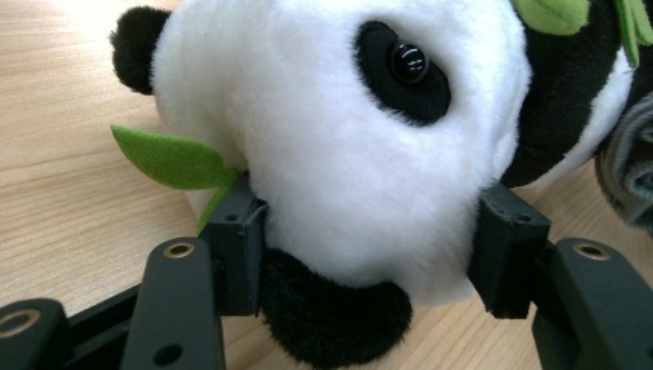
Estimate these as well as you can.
Q1. How far is it from the green felt leaf at (168, 158) over to pixel (478, 232)?
(A) 85 millimetres (B) 181 millimetres
A1. (A)

Q2. Estimate the camera's range to pixel (493, 349).
(A) 150 millimetres (B) 256 millimetres
A2. (A)

Q3. Is the green felt leaf at (168, 158) less than 50 millimetres from the camera?
(A) No (B) Yes
A3. (A)

Q4. From the camera, how far is pixel (264, 31)?
(A) 84 millimetres (B) 165 millimetres
A4. (A)

Q5. Judging by depth only, is pixel (2, 198) nearer to the viewer than pixel (550, 339)?
(A) Yes (B) No
A5. (B)

Q6. Can you see whether pixel (176, 196) or pixel (455, 62) is farther from the camera?
(A) pixel (455, 62) (B) pixel (176, 196)
A6. (B)

